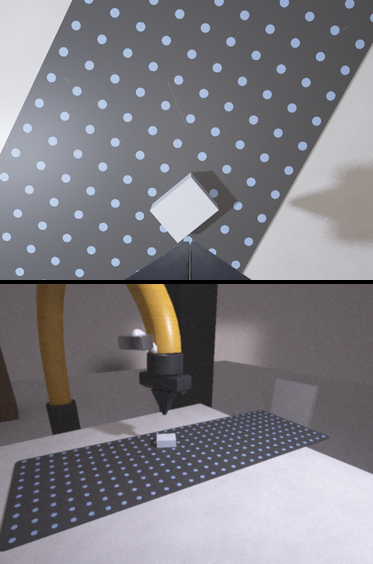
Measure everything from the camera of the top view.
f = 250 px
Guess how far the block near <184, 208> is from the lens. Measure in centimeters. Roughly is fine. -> Somewhere near 20cm.
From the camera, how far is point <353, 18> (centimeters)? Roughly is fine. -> I'd say 21cm.
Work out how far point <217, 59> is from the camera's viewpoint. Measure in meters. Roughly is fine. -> Close to 0.21m.
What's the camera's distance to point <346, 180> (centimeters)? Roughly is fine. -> Approximately 22cm.
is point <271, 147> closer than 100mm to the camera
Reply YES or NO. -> NO
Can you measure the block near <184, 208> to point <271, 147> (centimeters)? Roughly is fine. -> I get 9cm.
